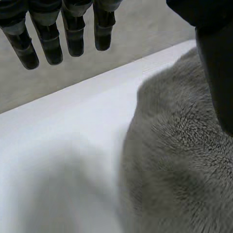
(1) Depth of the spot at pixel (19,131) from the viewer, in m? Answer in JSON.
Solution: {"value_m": 0.411}
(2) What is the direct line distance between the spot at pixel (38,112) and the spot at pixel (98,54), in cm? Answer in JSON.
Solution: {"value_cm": 29.4}
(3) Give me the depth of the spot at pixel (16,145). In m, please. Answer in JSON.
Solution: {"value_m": 0.365}
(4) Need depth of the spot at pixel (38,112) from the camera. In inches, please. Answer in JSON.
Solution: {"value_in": 18.9}
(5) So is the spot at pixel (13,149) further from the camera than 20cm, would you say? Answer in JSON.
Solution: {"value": true}
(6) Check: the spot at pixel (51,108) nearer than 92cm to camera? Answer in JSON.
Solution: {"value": true}
